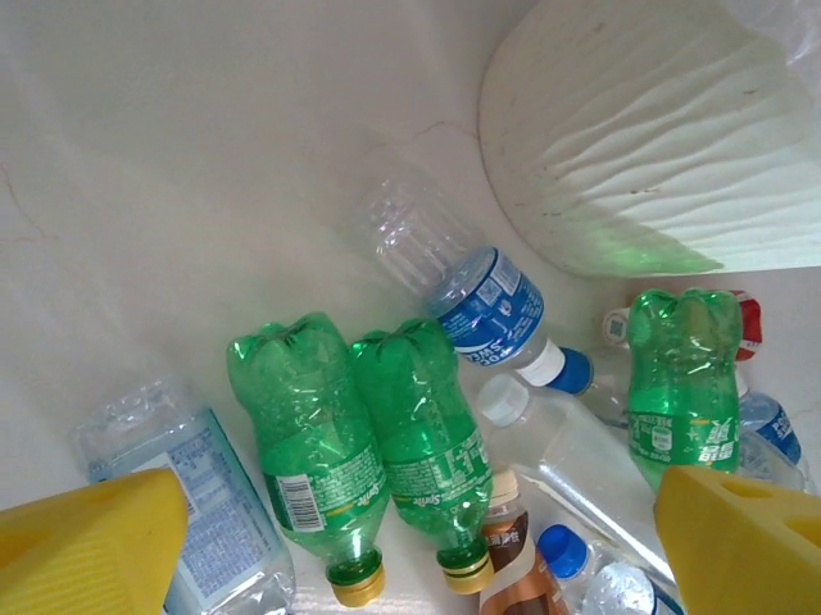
<question>With only rightward moves allowed in the camera's view, which of the green Sprite bottle near (x=685, y=338) or the white cap near (x=503, y=397) should be moved to close the gap between them?
[A] the white cap
[B] the green Sprite bottle</question>
<answer>A</answer>
<question>From the wrist camera's view, which side of the green Sprite bottle near (x=685, y=338) faces toward the gripper: left or right?
[A] right
[B] left</question>
<answer>B</answer>
